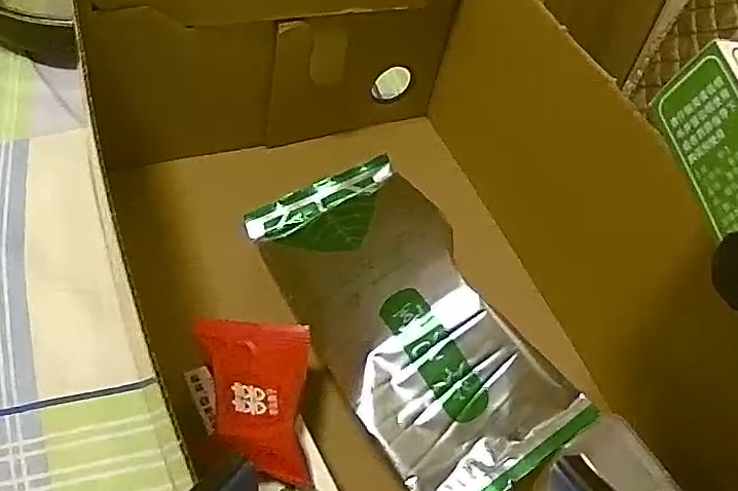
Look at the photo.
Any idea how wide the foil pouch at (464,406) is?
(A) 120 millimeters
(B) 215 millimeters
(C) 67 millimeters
C
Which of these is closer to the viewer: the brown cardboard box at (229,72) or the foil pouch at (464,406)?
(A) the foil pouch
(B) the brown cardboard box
A
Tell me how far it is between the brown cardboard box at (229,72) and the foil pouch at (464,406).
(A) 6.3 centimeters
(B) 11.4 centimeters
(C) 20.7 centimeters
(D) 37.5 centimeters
C
